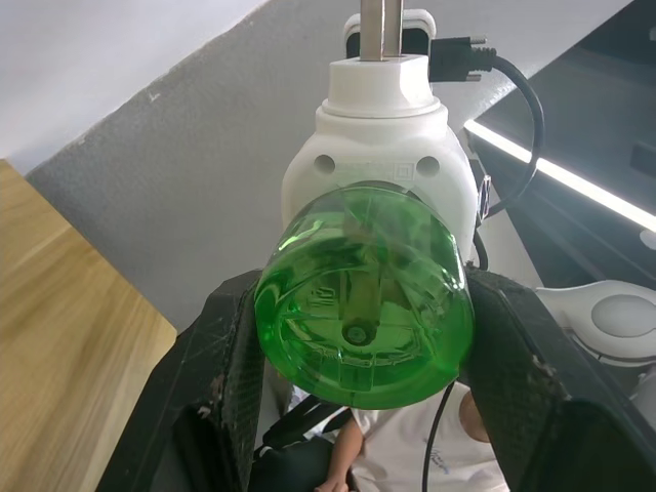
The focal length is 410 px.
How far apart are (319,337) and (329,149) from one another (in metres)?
0.049

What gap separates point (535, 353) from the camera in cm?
6.2

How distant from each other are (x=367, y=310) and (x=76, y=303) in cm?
39.5

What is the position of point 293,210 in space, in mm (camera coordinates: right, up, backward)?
(-9, 9, -114)

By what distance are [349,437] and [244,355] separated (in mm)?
1155

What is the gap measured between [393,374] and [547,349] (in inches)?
1.22

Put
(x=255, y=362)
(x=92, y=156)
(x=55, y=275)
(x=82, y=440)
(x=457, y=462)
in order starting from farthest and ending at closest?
(x=457, y=462) > (x=92, y=156) > (x=55, y=275) > (x=82, y=440) > (x=255, y=362)

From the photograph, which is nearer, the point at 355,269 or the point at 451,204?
the point at 355,269

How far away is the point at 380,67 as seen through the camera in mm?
97

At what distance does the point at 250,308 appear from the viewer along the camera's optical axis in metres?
0.081

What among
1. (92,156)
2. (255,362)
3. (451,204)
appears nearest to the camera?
(255,362)

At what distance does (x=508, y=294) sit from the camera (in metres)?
0.076

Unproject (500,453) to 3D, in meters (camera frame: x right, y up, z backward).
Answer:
(0.032, -0.038, -0.072)

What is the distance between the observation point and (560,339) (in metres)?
0.064

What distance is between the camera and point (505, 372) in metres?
0.070

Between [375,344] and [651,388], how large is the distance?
237 mm

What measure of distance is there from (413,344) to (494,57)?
0.531 ft

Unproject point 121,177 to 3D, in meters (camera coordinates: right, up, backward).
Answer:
(-0.313, 0.099, -0.622)

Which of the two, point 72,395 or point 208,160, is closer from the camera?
point 72,395

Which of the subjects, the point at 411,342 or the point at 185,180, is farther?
the point at 185,180

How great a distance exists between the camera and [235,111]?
624mm

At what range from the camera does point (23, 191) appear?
0.449 metres

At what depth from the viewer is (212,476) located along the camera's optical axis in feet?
0.208
